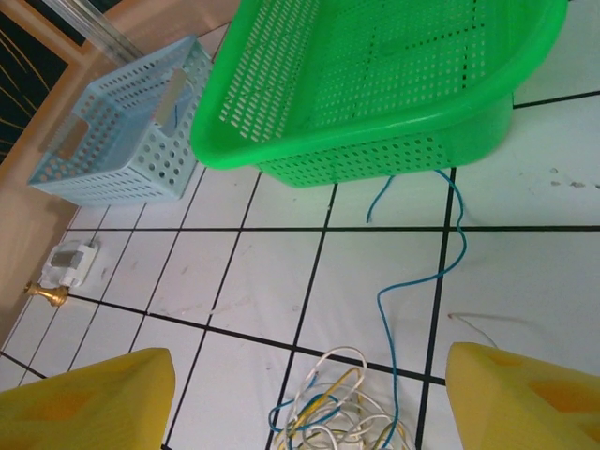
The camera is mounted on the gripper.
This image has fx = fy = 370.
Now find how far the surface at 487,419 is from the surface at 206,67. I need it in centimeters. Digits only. 50.4
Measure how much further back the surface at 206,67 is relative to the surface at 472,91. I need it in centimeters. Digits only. 30.3
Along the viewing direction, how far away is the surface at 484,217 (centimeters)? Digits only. 24.6
